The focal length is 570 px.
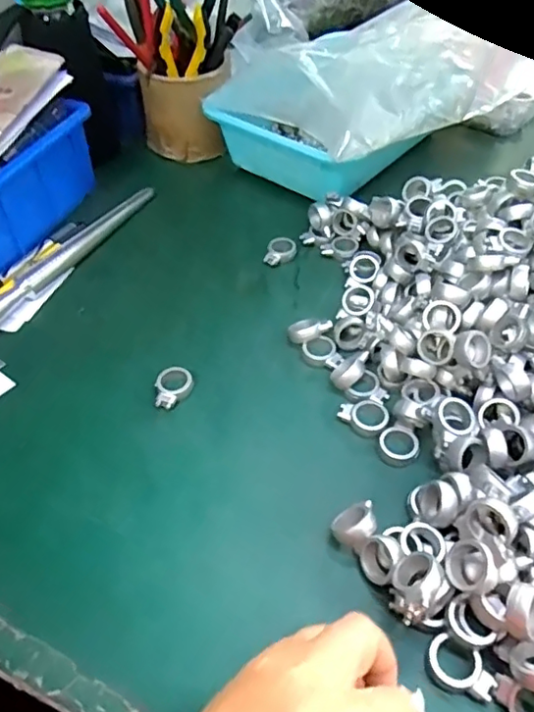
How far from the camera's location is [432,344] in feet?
1.32

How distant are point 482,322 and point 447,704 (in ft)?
0.77

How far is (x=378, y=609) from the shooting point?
1.018 ft

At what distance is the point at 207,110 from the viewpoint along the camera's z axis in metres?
0.55

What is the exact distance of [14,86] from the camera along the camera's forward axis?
48.8 cm

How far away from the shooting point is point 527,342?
14.90 inches

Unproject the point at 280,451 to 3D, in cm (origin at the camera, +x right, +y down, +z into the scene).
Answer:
(0.9, 6.4, 37.8)

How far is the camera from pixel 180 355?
1.425 feet

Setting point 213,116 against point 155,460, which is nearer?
point 155,460

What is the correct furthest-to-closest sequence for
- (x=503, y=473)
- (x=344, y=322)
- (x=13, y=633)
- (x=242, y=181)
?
(x=242, y=181), (x=344, y=322), (x=503, y=473), (x=13, y=633)

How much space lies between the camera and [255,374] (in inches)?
16.88

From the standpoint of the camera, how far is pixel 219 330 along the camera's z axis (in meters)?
0.46

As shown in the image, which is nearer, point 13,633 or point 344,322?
point 13,633

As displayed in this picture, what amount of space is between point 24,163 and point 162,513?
32.6 centimetres

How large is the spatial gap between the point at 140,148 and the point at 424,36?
0.33 m

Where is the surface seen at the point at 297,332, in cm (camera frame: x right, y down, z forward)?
(2.4, -1.8, 43.6)

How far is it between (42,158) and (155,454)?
0.30 meters

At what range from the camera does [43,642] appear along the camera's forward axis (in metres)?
0.31

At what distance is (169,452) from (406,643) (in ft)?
0.60

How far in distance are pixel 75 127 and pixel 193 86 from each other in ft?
0.43

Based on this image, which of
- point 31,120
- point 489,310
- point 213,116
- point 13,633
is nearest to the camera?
point 13,633

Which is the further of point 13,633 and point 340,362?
point 340,362

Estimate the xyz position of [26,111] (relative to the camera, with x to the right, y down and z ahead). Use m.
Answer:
(-0.204, -0.208, 0.481)
